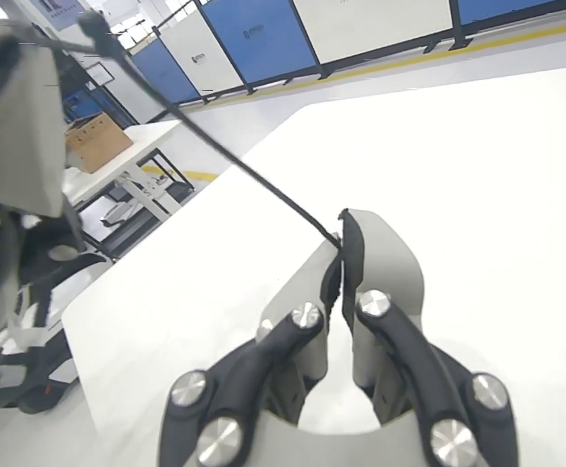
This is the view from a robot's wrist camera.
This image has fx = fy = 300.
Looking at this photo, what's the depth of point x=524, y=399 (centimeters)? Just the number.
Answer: 13.8
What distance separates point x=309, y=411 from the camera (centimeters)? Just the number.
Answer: 21.4
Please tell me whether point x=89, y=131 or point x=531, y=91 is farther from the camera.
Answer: point x=89, y=131
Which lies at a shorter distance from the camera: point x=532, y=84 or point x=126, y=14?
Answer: point x=532, y=84
